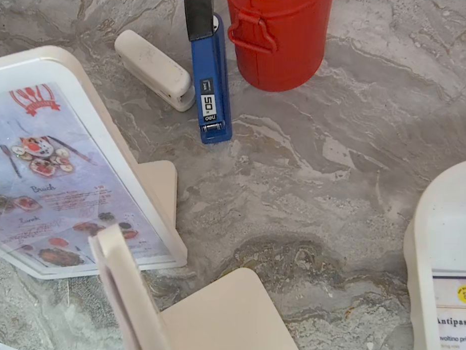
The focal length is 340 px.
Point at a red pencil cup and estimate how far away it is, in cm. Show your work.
Location: (277, 26)
Opposite edges: (227, 0), (328, 18)
Apparent size = sqrt((328 - 227)**2 + (18 - 0)**2) = 103 px
Actual size ~ 8.7 cm
Distance from the camera = focal length * actual size / apparent size = 340 * 8.7 / 103 = 28.7 cm
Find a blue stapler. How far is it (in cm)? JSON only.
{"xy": [204, 24], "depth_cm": 33.8}
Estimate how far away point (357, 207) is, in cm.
31.1
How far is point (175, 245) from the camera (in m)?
0.297
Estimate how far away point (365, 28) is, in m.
0.355
